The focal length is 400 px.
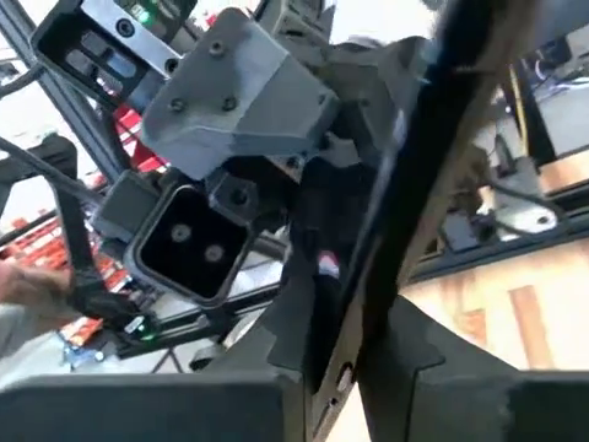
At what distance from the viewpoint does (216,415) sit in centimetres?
3.6

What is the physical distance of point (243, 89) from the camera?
0.125 m

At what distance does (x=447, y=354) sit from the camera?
0.209 feet

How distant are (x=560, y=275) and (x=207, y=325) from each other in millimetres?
446

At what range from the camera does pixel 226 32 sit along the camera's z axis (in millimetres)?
127

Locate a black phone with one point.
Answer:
[367,264]

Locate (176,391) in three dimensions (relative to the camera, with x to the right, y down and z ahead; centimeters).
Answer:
(-1.0, 1.5, 3.5)

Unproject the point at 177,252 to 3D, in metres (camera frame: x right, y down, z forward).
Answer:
(-0.049, 0.013, 0.168)

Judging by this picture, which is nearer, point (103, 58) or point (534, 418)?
point (534, 418)

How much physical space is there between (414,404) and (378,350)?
0.050ft

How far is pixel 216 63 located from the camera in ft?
0.415

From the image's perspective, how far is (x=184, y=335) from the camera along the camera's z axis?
61.9 cm

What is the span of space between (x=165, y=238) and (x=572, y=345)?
0.933 ft

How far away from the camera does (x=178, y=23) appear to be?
0.482 ft

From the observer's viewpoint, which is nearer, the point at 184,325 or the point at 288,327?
the point at 288,327

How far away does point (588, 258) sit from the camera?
1.121 feet

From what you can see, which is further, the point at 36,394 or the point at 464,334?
the point at 464,334

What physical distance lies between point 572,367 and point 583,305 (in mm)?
62
